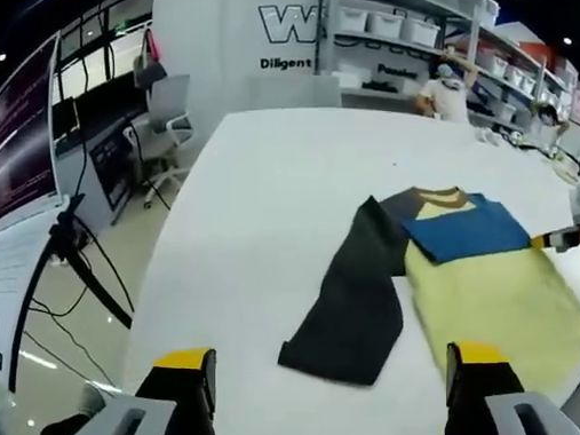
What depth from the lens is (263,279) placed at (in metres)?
0.285

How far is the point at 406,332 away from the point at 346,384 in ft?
0.289

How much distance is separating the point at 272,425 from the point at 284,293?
0.147 meters

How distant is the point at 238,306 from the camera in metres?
0.256

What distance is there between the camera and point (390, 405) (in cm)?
15.6

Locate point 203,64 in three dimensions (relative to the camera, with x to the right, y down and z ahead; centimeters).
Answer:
(-90.3, -150.7, 194.0)

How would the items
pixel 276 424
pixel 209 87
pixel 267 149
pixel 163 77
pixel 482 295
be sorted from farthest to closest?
pixel 209 87, pixel 163 77, pixel 267 149, pixel 482 295, pixel 276 424

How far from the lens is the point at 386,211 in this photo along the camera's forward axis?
375 mm

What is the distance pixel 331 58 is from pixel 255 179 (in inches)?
69.73

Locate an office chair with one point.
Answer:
(169,137)

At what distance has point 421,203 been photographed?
39.4 cm

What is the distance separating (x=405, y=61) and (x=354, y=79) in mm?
1095

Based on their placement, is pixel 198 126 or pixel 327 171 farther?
pixel 198 126

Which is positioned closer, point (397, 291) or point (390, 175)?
point (397, 291)

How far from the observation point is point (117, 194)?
1.701 metres

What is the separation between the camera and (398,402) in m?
0.157

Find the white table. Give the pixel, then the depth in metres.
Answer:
(272, 195), 0.431 metres

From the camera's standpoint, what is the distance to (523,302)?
208 mm

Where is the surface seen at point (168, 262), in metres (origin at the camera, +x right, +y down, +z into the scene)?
(-0.175, 0.060, 0.313)
